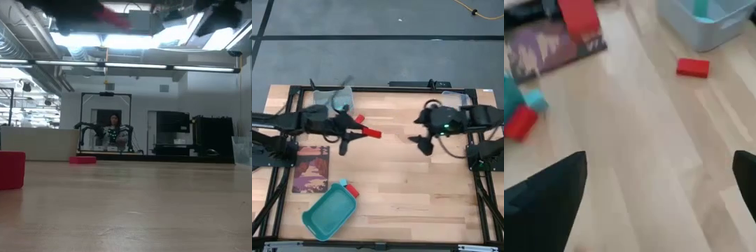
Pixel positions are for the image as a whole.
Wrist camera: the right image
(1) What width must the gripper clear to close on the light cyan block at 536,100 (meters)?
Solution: 0.034 m
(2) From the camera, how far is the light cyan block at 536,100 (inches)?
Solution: 16.7 in
